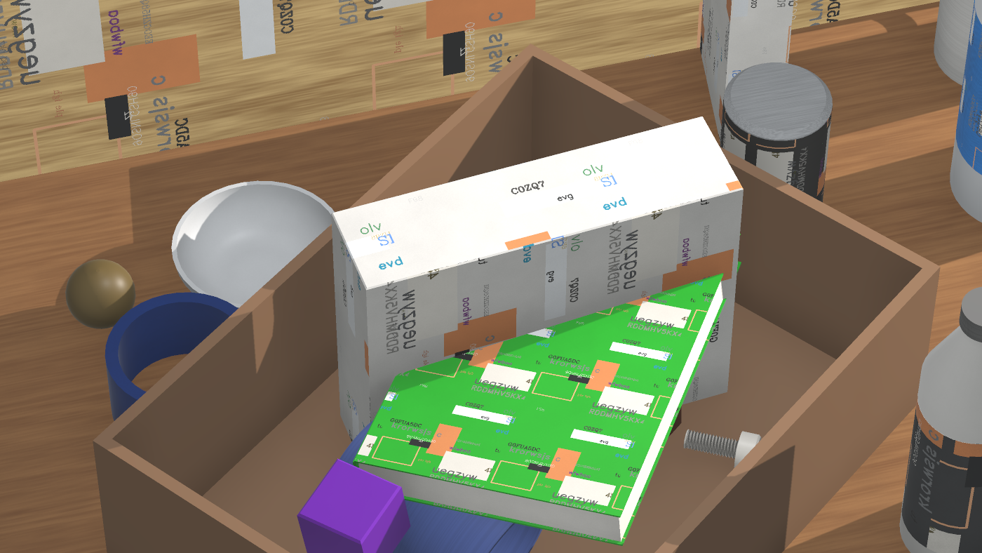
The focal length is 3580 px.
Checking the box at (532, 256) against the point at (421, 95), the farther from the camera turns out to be the point at (421, 95).
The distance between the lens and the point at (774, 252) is 216 cm.
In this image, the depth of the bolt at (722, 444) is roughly 212 cm.
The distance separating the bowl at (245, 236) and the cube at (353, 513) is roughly 33 cm.
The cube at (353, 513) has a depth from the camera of 197 cm.
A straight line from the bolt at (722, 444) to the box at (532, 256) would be 19 cm long.
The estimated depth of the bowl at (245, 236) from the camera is 225 cm.
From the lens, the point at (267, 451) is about 214 cm away.
